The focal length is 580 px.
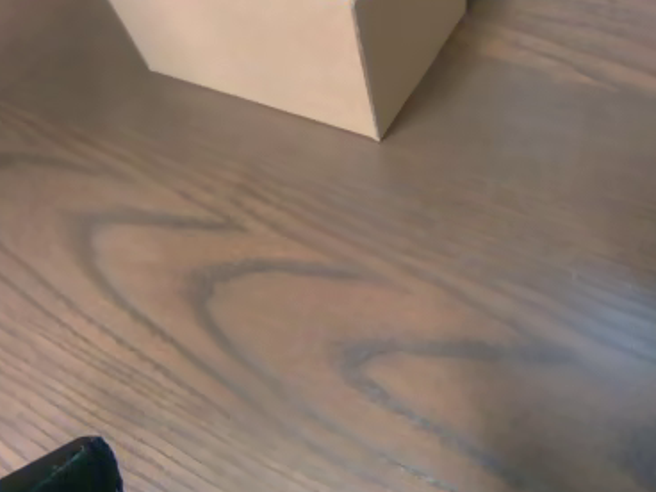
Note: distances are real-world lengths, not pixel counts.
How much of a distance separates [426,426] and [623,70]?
0.849 ft

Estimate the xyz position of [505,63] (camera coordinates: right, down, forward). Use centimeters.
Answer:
(11.8, -12.1, 37.6)

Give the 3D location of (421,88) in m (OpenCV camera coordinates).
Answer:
(0.062, -0.103, 0.379)

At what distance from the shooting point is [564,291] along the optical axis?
0.921 feet

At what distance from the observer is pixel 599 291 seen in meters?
0.28

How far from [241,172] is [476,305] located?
170 mm

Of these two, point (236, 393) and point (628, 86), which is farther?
point (628, 86)

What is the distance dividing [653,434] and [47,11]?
0.54 metres

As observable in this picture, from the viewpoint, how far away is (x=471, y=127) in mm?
352

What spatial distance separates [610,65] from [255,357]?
284mm

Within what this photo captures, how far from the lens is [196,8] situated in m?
0.34

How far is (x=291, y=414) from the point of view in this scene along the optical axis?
27.8 cm

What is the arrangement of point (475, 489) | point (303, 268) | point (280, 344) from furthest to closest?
point (303, 268)
point (280, 344)
point (475, 489)

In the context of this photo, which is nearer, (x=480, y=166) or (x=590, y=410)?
(x=590, y=410)

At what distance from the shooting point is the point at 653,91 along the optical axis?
0.34m

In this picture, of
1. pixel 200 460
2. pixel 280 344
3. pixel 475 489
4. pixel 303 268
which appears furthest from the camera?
pixel 303 268

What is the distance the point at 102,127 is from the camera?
16.42 inches

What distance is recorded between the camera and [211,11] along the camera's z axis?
0.34 metres

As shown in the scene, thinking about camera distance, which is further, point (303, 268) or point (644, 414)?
point (303, 268)

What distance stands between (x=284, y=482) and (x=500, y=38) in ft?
1.02

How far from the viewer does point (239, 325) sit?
1.019 ft

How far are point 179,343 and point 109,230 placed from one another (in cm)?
9.6

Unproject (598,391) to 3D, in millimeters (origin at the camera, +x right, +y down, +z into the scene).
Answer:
(124, 67, 251)
